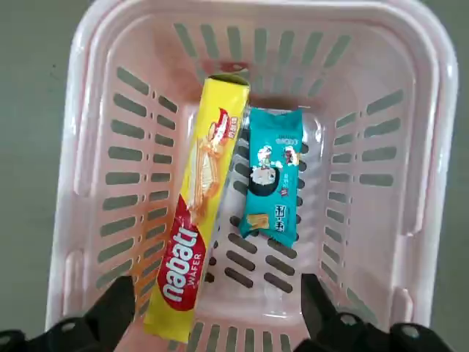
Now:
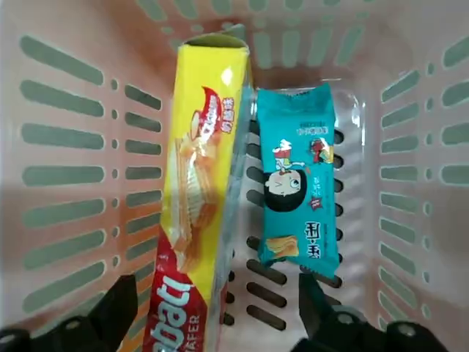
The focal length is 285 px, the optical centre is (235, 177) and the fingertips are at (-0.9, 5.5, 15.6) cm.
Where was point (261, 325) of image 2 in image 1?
[235, 283]
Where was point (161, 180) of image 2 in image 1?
[172, 166]
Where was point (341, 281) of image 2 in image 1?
[296, 253]
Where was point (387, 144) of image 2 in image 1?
[335, 157]
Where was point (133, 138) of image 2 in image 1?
[160, 133]
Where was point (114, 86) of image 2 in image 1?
[153, 96]
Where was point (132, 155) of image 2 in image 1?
[157, 145]
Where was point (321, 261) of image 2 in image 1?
[283, 235]
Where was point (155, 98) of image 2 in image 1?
[175, 105]
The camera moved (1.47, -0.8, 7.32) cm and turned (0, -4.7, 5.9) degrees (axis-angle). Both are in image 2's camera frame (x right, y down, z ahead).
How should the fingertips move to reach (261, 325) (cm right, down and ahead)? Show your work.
In image 1: (235, 283)
Lens distortion: small
With the camera's turn undone = (235, 283) rotated by (0, 4.7, -5.9) degrees = (269, 282)
Shift in y = 282 − 325 = -43 px
Pixels from centre = 282 − 177 = 105 px
Depth = (focal length × move down − pixels from centre × move ahead) ÷ shift = (285 × (-0.8) − 105 × 7.32) ÷ (-43) = (-228 − 768.6) ÷ (-43) = -996.6 ÷ (-43) = 23.2 cm
Right of the camera ≈ 2.2 cm
Down from the camera ≈ 12.2 cm
From the fingertips = (right, down, depth) − fingertips = (2.2, 12.2, 23.2) − (-0.9, 5.5, 15.6) = (3.1, 6.7, 7.6) cm
If I closed now, would that point be between the fingertips? no
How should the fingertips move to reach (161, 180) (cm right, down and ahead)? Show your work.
In image 1: (172, 166)
Lens distortion: small
With the camera's turn undone = (172, 166) rotated by (0, 4.7, -5.9) degrees = (195, 171)
Shift in x = 195 − 161 = 34 px
Pixels from centre = 195 − 235 = -40 px
Depth = (focal length × move right − pixels from centre × move ahead) ÷ shift = (285 × 1.47 − (-40) × 7.32) ÷ 34 = (418.95 − (-292.8)) ÷ 34 = 711.75 ÷ 34 = 20.9 cm
Right of the camera = (x − centre x) × depth ÷ focal length = (161 − 235) × 20.9 ÷ 285 = -5.4 cm
Down from the camera = (y − centre y) × depth ÷ focal length = (180 − 177) × 20.9 ÷ 285 = 0.2 cm
From the fingertips = (right, down, depth) − fingertips = (-5.4, 0.2, 20.9) − (-0.9, 5.5, 15.6) = (-4.5, -5.3, 5.3) cm
If I closed now, would that point be between the fingertips? no
